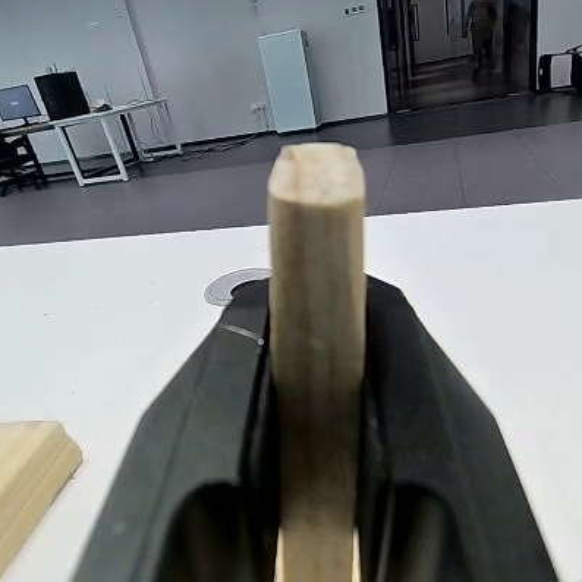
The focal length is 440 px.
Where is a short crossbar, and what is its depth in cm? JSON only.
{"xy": [315, 302], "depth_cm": 5.6}
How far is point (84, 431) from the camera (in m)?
0.23
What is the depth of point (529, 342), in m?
0.23
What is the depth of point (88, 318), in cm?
34.3
